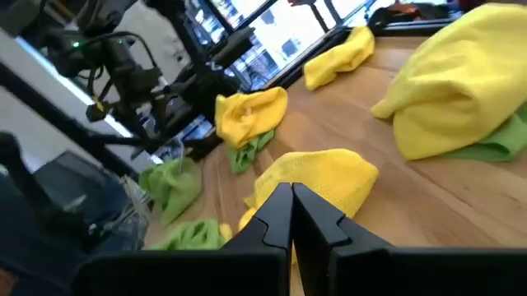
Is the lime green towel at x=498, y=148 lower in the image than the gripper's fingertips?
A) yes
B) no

B

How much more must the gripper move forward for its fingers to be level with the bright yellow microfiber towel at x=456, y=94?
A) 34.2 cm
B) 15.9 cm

B

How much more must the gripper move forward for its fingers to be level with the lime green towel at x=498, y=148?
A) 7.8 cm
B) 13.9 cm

B

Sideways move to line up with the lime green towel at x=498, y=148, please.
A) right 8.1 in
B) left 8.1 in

A

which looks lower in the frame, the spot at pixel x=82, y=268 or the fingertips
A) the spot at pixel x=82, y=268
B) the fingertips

A

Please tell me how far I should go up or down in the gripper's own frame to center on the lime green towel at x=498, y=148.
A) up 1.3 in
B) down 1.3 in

B

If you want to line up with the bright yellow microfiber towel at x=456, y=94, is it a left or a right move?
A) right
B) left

A

